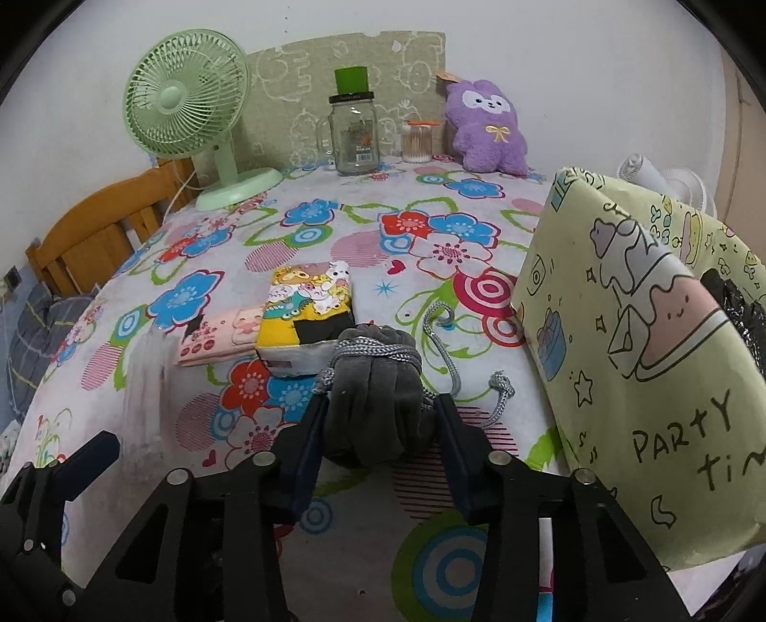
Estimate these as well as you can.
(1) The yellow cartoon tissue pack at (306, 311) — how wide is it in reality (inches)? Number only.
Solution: 1.9
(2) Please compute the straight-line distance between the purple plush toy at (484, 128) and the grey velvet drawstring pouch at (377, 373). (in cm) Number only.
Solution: 47.0
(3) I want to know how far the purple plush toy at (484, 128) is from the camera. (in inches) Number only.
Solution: 15.0
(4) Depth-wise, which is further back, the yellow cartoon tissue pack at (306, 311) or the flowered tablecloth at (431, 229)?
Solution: flowered tablecloth
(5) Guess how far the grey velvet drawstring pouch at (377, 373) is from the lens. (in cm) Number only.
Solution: 10.9
